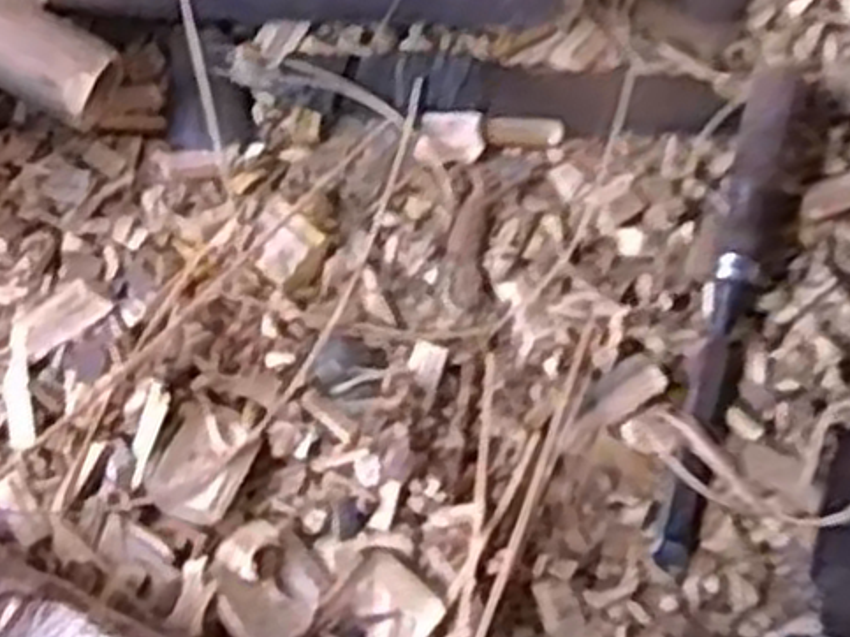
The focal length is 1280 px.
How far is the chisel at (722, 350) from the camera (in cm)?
61.2
